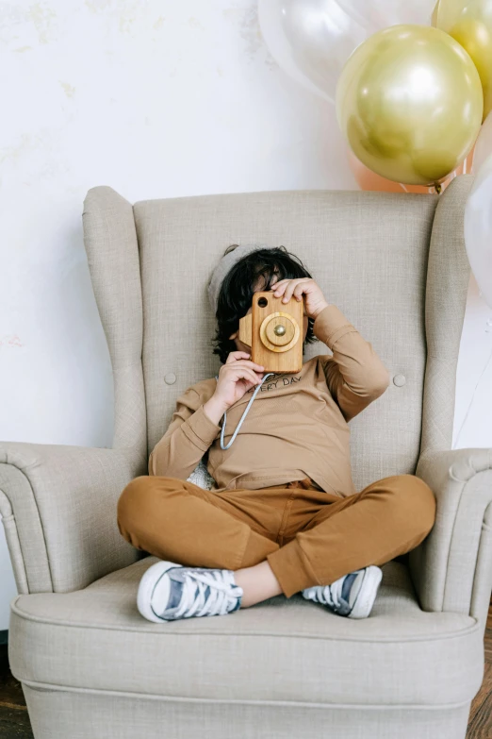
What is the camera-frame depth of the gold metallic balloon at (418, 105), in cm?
116.2
